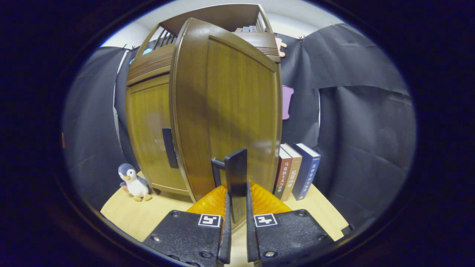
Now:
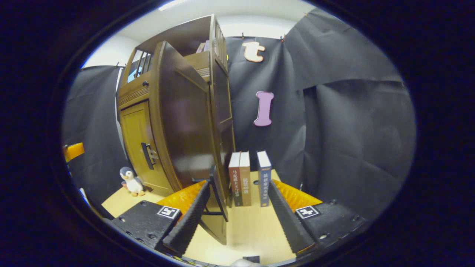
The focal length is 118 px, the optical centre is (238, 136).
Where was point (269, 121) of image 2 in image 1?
[288, 116]
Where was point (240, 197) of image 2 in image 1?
[281, 192]
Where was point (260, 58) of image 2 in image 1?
[283, 53]
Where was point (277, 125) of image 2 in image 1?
[293, 120]
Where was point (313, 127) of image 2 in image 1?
[328, 124]
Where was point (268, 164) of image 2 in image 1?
[315, 154]
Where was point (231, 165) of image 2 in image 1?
[283, 156]
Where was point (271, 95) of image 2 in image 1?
[291, 90]
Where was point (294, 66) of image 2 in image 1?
[313, 66]
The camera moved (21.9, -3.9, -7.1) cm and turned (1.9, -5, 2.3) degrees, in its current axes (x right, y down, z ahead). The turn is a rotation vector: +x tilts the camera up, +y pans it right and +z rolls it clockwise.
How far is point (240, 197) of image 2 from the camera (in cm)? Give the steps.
In image 1: (281, 192)
Lens distortion: too large to triangulate
Depth by eye ≈ 47.2 cm
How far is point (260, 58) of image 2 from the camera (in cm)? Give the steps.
In image 1: (283, 53)
Lens distortion: too large to triangulate
Depth by eye ≈ 77.7 cm
